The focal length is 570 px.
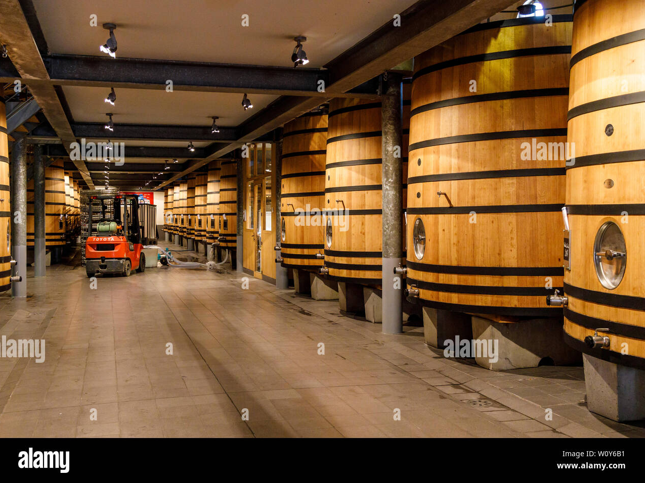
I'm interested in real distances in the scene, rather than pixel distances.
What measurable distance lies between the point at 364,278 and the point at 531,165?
3.59 meters

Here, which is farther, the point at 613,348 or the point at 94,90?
the point at 94,90

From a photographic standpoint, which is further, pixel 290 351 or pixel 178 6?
pixel 290 351

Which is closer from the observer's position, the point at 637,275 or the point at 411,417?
the point at 637,275

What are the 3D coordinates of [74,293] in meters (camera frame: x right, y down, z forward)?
(-5.41, 1.14, 12.48)

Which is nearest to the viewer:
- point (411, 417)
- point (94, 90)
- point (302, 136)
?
point (411, 417)

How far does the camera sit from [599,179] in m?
4.14

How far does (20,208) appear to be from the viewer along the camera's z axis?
12179 mm

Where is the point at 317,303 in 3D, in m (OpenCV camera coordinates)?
(-0.09, 1.22, 11.28)

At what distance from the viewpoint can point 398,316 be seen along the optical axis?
8087 mm

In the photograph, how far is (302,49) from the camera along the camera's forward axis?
284 inches

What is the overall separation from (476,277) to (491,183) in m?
0.97

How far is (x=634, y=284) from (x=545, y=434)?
1.29 metres

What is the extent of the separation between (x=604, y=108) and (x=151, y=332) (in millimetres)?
6487

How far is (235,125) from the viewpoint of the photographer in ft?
46.0

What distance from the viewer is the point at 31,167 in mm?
19674

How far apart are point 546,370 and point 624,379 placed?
5.45ft

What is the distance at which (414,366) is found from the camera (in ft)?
20.9

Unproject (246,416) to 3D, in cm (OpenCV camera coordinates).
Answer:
(-62, 142, 463)

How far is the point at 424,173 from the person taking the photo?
6.52 metres

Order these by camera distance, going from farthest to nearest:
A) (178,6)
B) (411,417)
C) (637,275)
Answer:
1. (178,6)
2. (411,417)
3. (637,275)

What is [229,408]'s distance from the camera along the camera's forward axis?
4.83 m

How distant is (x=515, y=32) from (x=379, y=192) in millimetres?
3366
